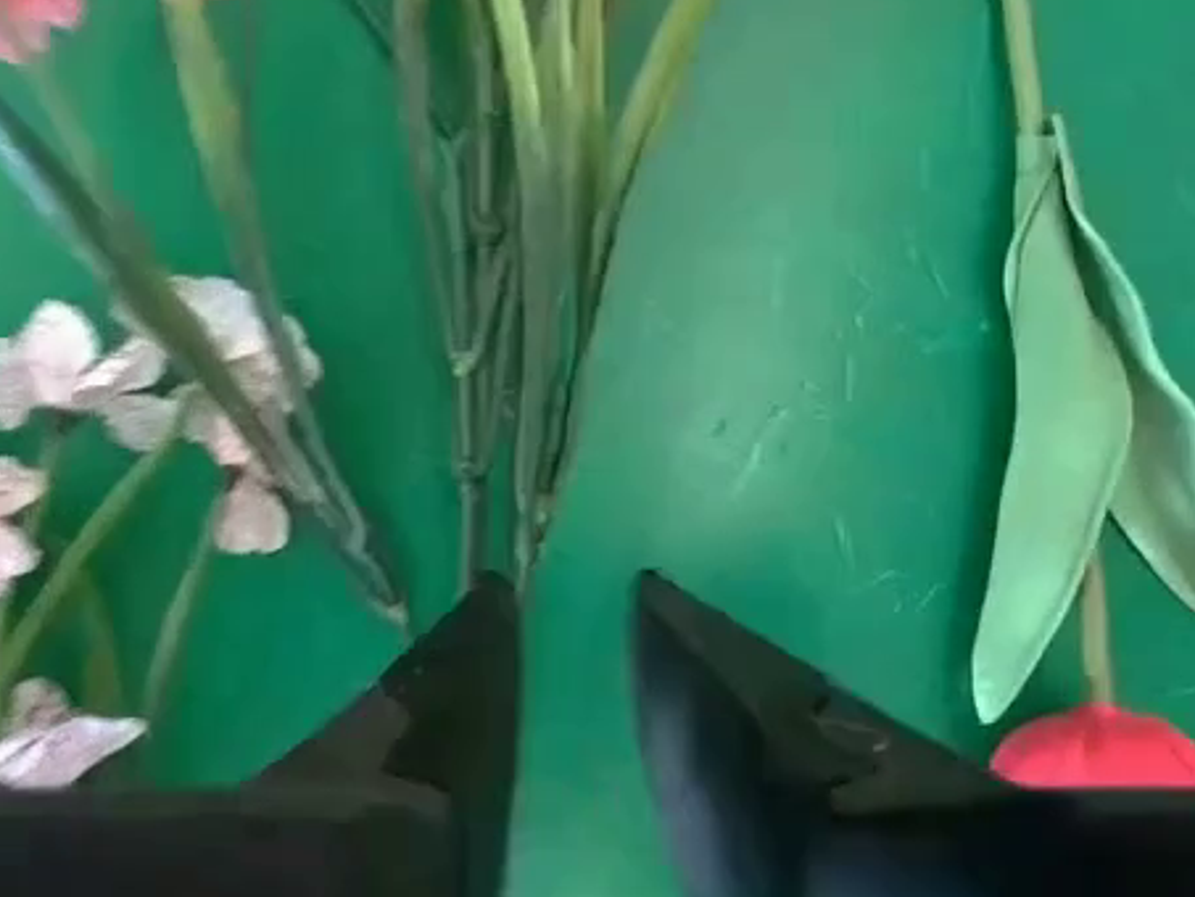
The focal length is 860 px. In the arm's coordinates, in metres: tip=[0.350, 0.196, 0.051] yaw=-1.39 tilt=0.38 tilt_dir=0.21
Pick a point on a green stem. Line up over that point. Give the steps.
Green stem: at (167, 650)
Spot straight below the gripper: (559, 571)
Gap right in the image ~ -0.074 m
Gap up in the image ~ -0.014 m
Image right, in the arm's axes = (cos(yaw), sin(yaw)) = (cos(-1.39), sin(-1.39)) = (0.180, -0.984)
Image up, in the arm's axes = (-sin(yaw), cos(yaw)) = (0.984, 0.180)
Move = gap right * image right + gap up * image up = -0.074 * (0.180, -0.984) + (-0.014) * (0.984, 0.180) = (-0.027, 0.070) m
New position = tip + move = (0.350, 0.196) + (-0.027, 0.070) = (0.323, 0.266) m
Length of the move = sqrt((-0.027)**2 + 0.070**2) = 0.075 m
Already lined up (within 0.02 m)? 0.075 >= 0.02, so no
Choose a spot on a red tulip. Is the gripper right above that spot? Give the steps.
Red tulip: at (1101, 745)
Spot straight below the gripper: (559, 571)
Gap right in the image ~ 0.091 m
Gap up in the image ~ -0.029 m
Image right, in the arm's axes = (cos(yaw), sin(yaw)) = (cos(-1.39), sin(-1.39)) = (0.180, -0.984)
Image up, in the arm's axes = (-sin(yaw), cos(yaw)) = (0.984, 0.180)
Move = gap right * image right + gap up * image up = 0.091 * (0.180, -0.984) + (-0.029) * (0.984, 0.180) = (-0.012, -0.095) m
New position = tip + move = (0.350, 0.196) + (-0.012, -0.095) = (0.338, 0.101) m
Length of the move = sqrt((-0.012)**2 + (-0.095)**2) = 0.096 m
Lined up (within 0.02 m)? 0.096 >= 0.02, so no
